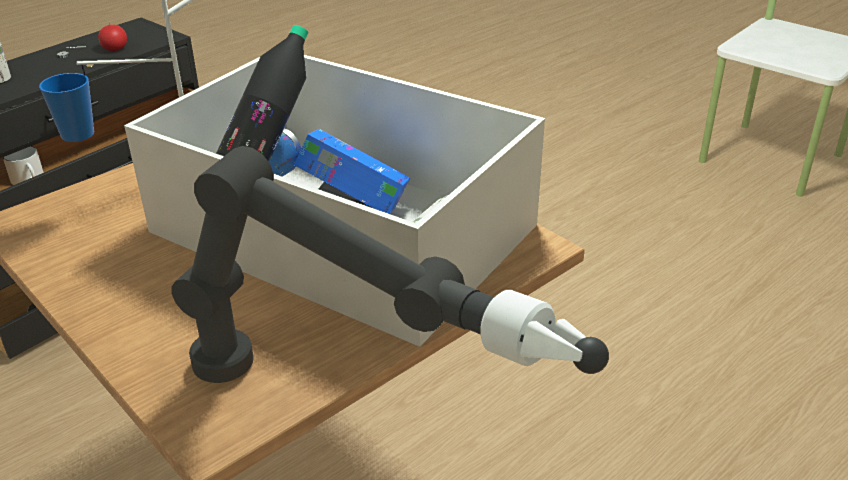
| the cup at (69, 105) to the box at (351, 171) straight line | 0.50 meters |
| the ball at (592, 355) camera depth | 0.99 meters |
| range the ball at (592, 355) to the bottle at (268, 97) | 0.77 meters |
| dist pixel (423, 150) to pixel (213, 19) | 3.37 meters |
